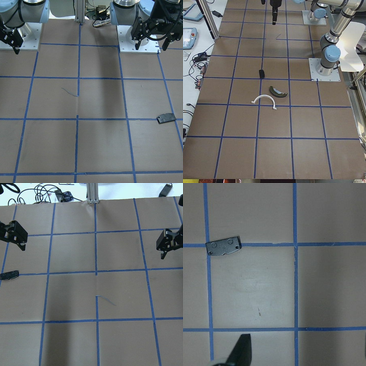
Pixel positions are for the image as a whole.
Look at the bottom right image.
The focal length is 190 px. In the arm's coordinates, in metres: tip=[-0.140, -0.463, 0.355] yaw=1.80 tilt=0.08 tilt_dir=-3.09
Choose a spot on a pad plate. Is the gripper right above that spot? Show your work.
Pad plate: at (223, 246)
Spot straight below the gripper: (296, 285)
Offset right in the picture ≈ -0.194 m
Offset up in the picture ≈ 0.111 m
Picture right, in the arm's axes = (cos(yaw), sin(yaw)) = (cos(1.80), sin(1.80)) = (-0.227, 0.974)
Picture up, in the arm's axes = (-sin(yaw), cos(yaw)) = (-0.974, -0.227)
Move = offset right × picture right + offset up × picture up = -0.194 × (-0.227, 0.974) + 0.111 × (-0.974, -0.227) = (-0.064, -0.214) m
Target = tip + move = (-0.140, -0.463) + (-0.064, -0.214) = (-0.204, -0.677) m
Distance to move = √((-0.064)² + (-0.214)²) = 0.223 m
Lined up (within 0.02 m)? 0.223 ≥ 0.02, so no
